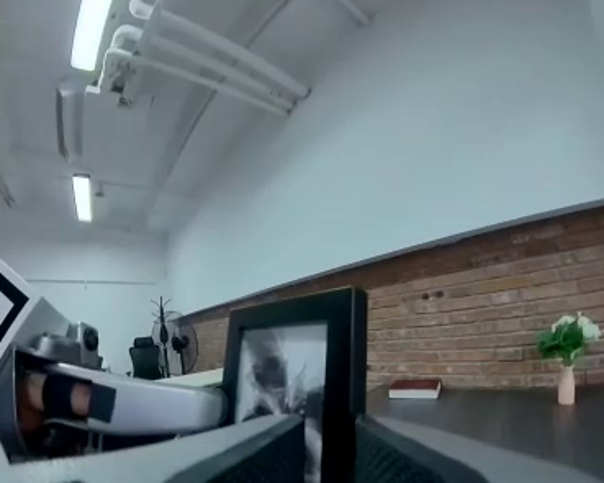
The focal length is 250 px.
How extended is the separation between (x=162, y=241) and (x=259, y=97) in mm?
3557

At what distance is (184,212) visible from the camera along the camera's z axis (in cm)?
376.6

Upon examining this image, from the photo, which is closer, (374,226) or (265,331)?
(265,331)

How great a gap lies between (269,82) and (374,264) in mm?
1518

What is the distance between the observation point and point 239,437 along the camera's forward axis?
7.2 cm

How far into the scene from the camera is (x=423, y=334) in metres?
1.032

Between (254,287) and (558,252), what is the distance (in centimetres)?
192.7

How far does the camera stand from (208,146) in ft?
8.792

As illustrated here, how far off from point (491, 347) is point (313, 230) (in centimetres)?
115.3

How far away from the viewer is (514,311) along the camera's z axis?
75.2cm

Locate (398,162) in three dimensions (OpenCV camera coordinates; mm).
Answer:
(456, -397, 1158)

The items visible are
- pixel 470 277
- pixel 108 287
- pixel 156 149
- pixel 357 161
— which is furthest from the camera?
pixel 108 287

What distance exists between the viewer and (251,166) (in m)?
2.287

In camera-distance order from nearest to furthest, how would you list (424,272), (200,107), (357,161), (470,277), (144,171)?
(470,277) → (424,272) → (357,161) → (200,107) → (144,171)

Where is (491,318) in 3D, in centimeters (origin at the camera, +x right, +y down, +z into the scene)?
(79.3, 29.1, 81.7)

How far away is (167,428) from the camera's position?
0.350 feet

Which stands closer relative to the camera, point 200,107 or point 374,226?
point 374,226

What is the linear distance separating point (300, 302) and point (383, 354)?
4.140 feet

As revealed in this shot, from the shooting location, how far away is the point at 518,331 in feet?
2.370

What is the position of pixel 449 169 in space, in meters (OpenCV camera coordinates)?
(0.614, -0.334, 0.960)

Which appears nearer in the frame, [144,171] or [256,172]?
[256,172]

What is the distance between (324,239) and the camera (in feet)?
4.759

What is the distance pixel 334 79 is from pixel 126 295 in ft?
13.786
